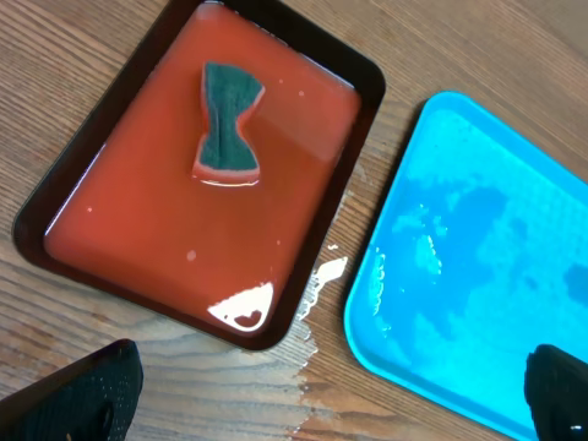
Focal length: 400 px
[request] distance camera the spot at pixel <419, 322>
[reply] 35.8 centimetres
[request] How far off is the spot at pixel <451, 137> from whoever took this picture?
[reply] 41.2 centimetres
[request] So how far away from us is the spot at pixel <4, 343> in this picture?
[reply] 27.3 centimetres
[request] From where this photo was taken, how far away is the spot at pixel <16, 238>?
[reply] 25.3 centimetres
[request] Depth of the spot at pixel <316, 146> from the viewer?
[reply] 36.2 centimetres
